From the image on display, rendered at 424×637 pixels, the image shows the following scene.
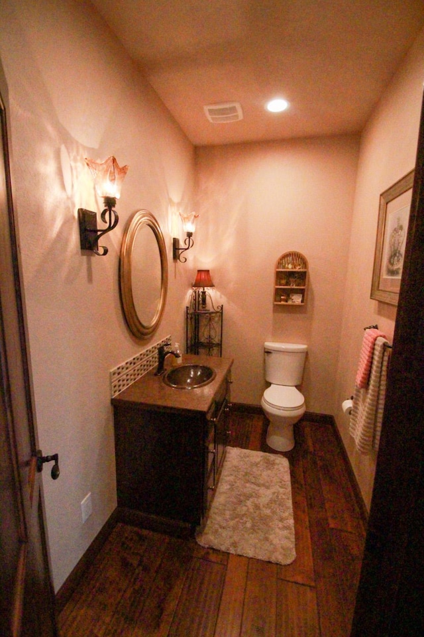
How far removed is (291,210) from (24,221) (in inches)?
87.6

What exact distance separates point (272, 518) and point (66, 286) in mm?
1781

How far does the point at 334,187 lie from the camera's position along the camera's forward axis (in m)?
2.42

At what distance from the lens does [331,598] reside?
1266 mm

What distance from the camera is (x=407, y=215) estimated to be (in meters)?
1.34

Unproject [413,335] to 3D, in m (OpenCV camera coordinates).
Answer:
(0.45, 0.04, 0.60)

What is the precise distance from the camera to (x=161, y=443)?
4.85ft

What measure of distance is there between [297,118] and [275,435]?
2591 mm

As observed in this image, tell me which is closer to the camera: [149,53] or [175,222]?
[149,53]

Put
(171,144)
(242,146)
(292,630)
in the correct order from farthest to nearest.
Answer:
(242,146) → (171,144) → (292,630)

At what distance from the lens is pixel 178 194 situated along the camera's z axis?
2279 millimetres

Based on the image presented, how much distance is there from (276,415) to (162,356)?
42.5 inches

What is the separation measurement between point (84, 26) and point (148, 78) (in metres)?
0.58

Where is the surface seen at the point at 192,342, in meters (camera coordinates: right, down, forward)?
(-0.20, 0.25, 2.77)

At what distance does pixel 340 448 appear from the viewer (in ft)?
7.66

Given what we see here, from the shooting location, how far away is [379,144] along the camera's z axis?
1804 millimetres

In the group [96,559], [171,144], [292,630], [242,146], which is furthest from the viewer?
[242,146]

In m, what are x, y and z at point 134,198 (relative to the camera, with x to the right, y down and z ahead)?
(-0.47, -0.72, 1.62)

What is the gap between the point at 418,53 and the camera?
4.36 feet

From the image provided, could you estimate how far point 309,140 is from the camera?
2389 mm

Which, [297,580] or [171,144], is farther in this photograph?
[171,144]

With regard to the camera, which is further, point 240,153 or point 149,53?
point 240,153

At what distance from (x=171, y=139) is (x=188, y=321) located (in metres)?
1.54
